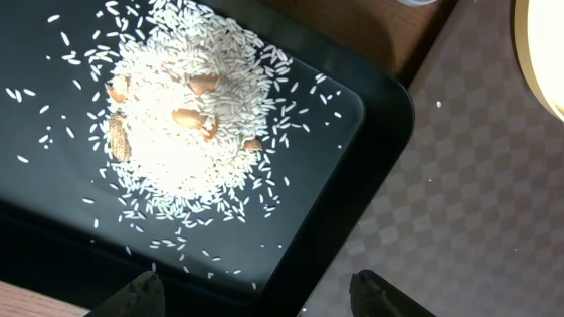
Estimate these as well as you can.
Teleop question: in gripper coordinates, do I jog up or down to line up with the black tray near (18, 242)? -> down
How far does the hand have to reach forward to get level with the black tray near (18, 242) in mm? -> around 84 mm
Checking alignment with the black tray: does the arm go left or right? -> left
